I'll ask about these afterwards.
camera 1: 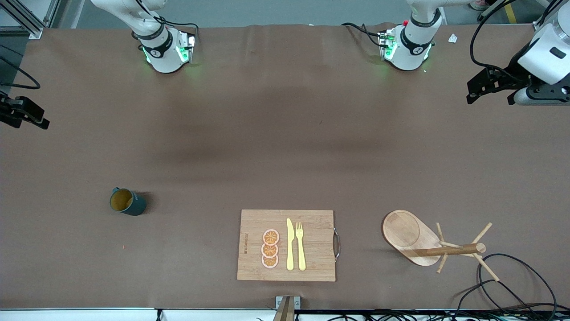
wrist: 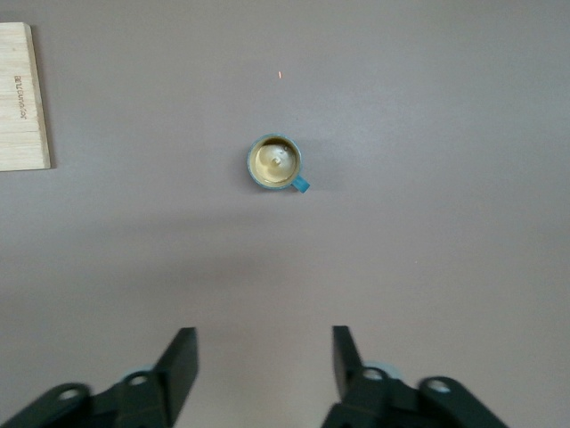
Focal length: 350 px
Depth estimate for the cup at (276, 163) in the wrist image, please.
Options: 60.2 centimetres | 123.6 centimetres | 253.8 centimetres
60.2 centimetres
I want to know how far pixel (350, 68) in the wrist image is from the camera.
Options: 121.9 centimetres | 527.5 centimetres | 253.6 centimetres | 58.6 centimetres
58.6 centimetres
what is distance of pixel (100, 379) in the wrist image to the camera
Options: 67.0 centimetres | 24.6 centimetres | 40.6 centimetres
67.0 centimetres
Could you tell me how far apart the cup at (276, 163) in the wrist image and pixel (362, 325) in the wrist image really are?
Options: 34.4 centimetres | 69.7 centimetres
34.4 centimetres
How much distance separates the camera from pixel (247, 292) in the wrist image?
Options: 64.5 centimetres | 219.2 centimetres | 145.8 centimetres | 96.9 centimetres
64.5 centimetres
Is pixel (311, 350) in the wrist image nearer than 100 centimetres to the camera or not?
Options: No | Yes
Yes
